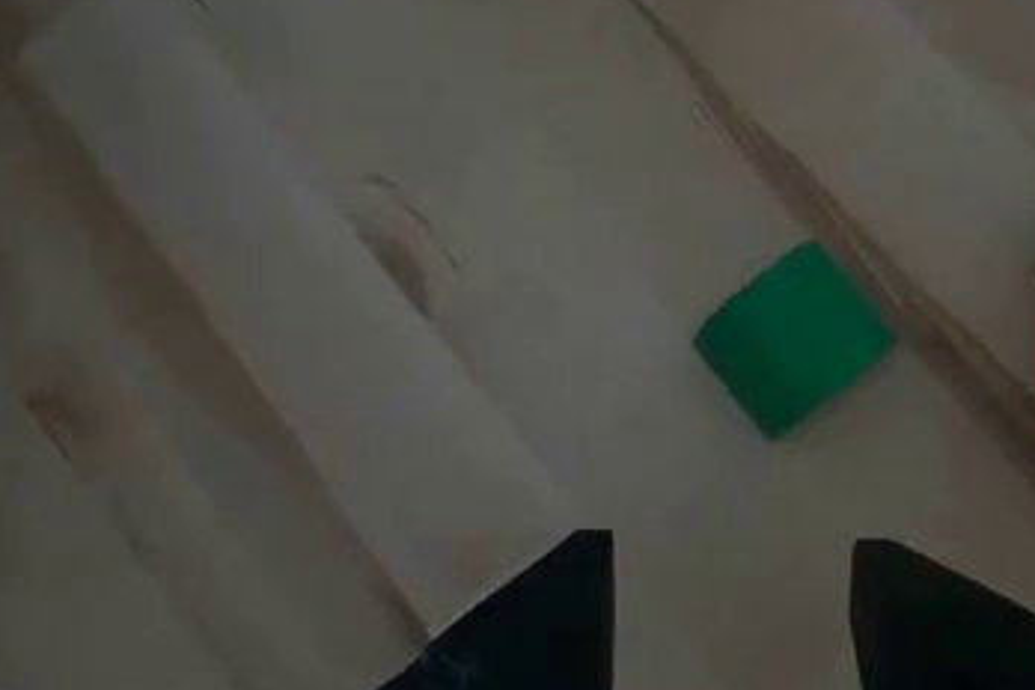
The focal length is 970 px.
The width across the green block at x=792, y=340 works out to 36 millimetres.
Seen from the camera, the green block at x=792, y=340 lies at a depth of 214 millimetres.
